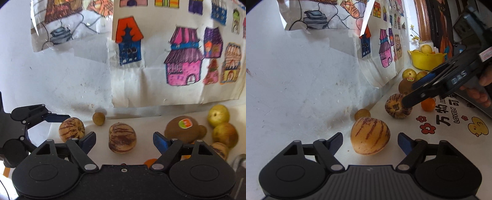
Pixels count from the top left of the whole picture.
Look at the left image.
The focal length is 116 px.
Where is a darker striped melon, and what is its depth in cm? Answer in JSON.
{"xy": [122, 139], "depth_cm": 16.4}
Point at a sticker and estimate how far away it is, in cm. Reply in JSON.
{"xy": [185, 123], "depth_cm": 16.2}
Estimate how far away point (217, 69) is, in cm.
17.1
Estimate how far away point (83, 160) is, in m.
0.061
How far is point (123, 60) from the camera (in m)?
0.179
